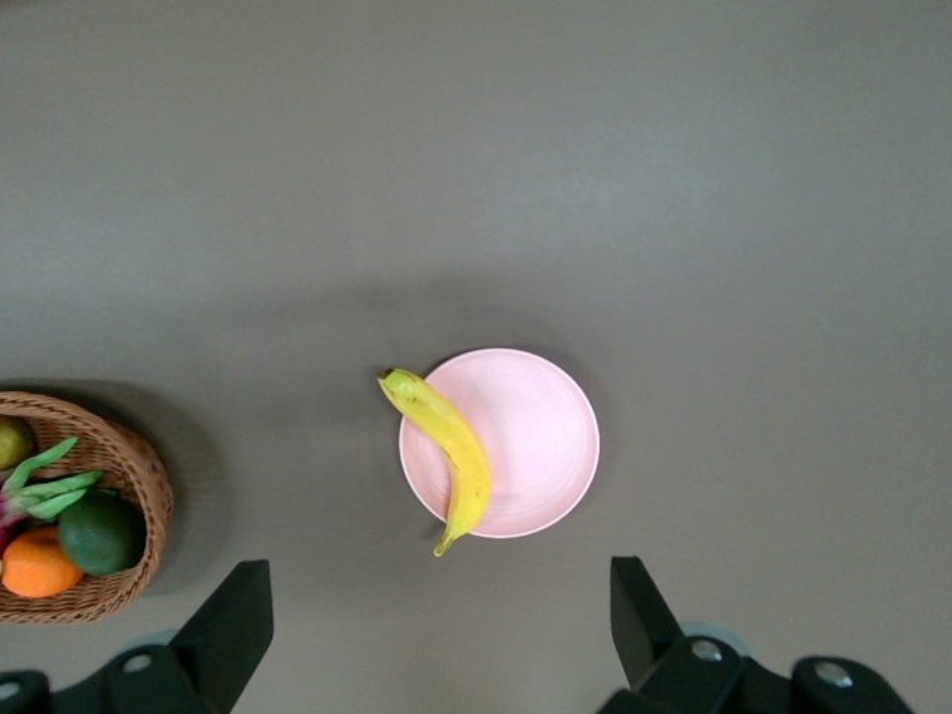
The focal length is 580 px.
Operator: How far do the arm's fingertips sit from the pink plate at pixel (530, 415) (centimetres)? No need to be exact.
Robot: Approximately 42 cm.
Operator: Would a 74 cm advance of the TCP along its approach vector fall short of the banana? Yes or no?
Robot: No.
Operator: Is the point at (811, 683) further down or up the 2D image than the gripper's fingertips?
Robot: Down.
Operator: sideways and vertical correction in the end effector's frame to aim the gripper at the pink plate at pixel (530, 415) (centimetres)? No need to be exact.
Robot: Right by 7 cm; down by 5 cm.
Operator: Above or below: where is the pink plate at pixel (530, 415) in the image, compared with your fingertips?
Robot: Above.
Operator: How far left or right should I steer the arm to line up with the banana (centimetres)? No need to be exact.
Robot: Left by 5 cm.
